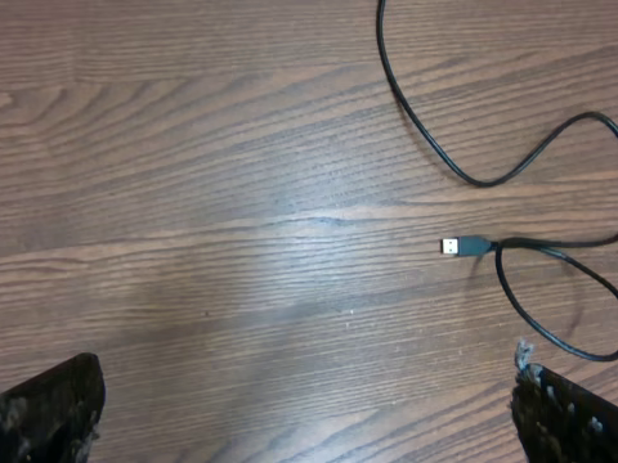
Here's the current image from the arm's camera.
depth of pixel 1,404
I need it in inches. 2.7 in
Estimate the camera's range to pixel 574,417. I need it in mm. 74 mm
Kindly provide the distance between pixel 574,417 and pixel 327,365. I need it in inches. 10.5 in
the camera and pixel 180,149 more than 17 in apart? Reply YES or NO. NO
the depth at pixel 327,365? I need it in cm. 32.8 cm
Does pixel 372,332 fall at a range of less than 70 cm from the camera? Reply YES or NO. YES
